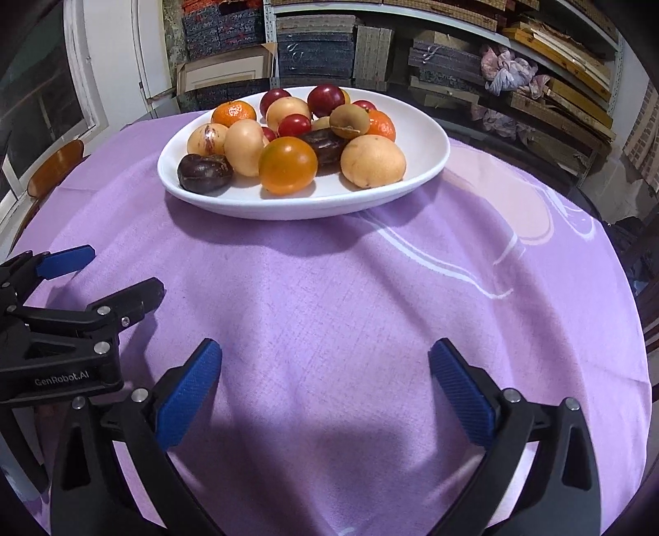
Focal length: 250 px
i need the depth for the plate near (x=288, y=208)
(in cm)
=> 12.4
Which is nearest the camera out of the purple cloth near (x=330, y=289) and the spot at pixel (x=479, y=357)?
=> spot at pixel (x=479, y=357)
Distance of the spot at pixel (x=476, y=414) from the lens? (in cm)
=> 6.4
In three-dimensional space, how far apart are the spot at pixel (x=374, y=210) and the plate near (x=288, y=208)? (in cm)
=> 6.0
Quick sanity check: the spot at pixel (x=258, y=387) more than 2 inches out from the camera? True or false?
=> true
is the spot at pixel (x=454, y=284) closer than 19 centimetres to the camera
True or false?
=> true
